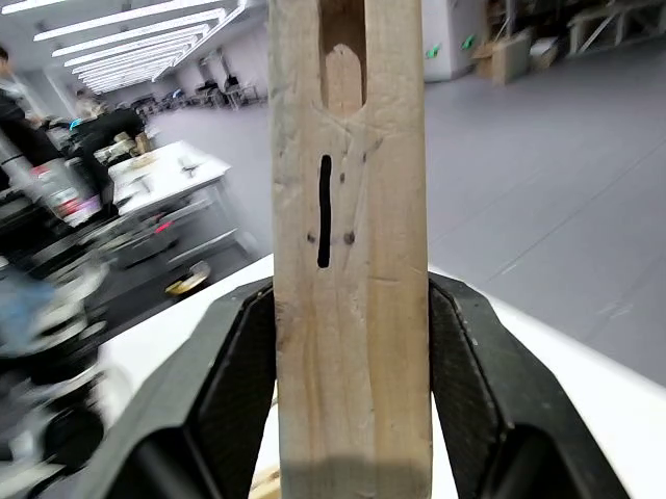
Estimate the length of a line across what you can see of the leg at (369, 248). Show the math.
True span ≈ 3.9 cm
Endpoints: (273, 251), (427, 247)
Span in pixels = √((427 − 273)² + (251 − 247)²) = 154 px
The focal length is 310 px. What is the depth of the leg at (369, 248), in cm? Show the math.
Distance = focal length × true span / span in pixels = 310 × 3.9 / 154 = 7.9 cm
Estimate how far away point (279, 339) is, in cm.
8.1
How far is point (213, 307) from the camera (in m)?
0.07
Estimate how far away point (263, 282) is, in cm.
8.5
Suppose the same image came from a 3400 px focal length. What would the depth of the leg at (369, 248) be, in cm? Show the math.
Distance = focal length × true span / span in pixels = 3400 × 3.9 / 154 = 86.1 cm
